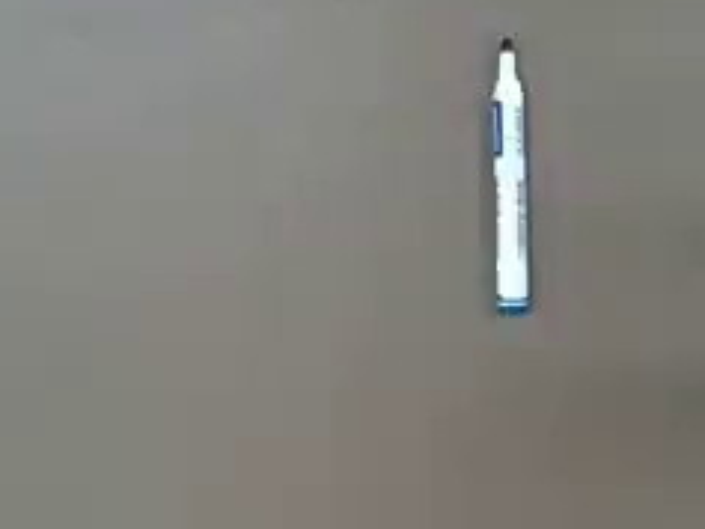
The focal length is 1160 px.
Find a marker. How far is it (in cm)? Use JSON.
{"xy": [510, 182], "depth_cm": 57.6}
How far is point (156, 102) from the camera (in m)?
0.587
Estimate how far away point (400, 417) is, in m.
0.605
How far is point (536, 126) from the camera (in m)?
0.578
